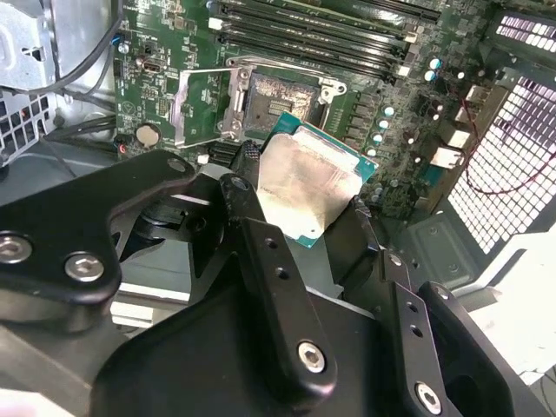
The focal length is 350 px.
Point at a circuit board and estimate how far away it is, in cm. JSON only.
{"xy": [189, 49], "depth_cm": 27.7}
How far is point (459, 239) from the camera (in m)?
0.279
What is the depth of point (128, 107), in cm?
30.5
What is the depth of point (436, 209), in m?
0.322
